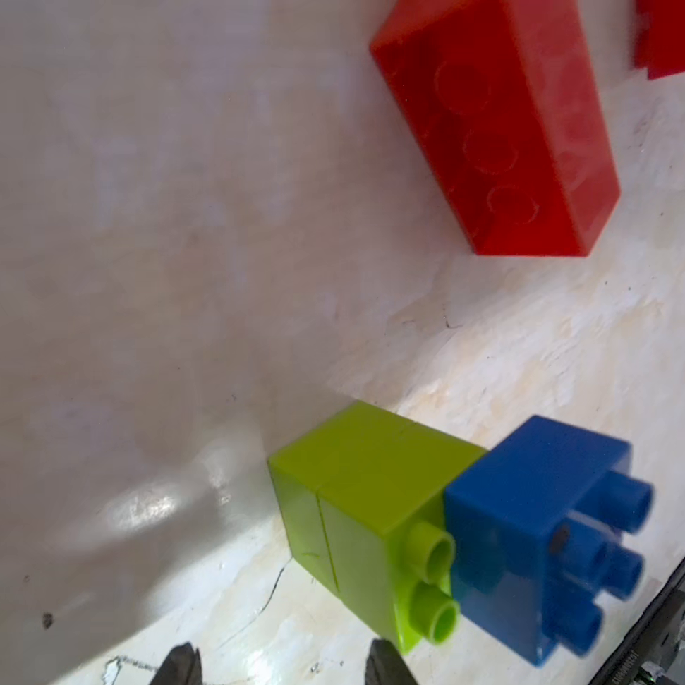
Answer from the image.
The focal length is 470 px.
What does the blue brick measure across? -> 3.8 cm
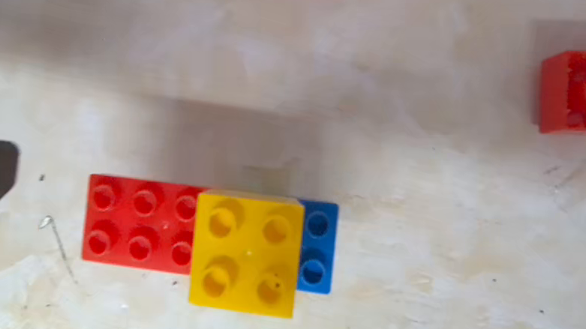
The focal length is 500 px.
What does the yellow brick @ (249, 228) measure across? -> 3.5 cm
